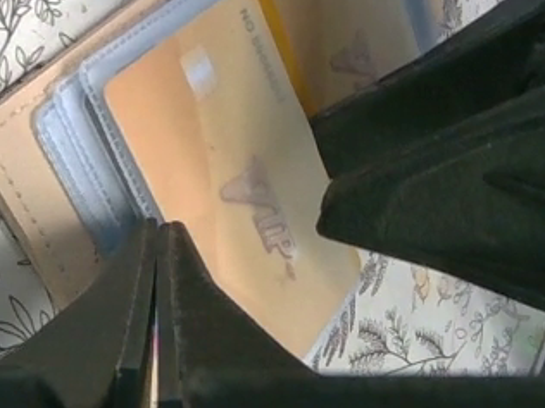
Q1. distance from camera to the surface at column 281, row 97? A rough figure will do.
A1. ~18 centimetres

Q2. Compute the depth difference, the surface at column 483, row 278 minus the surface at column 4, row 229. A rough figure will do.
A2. ~4 centimetres

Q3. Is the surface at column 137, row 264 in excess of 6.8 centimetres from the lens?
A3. yes

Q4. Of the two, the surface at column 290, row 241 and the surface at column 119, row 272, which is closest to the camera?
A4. the surface at column 119, row 272

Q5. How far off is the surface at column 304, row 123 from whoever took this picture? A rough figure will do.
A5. ~19 centimetres

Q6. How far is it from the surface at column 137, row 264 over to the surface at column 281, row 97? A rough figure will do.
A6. ~8 centimetres

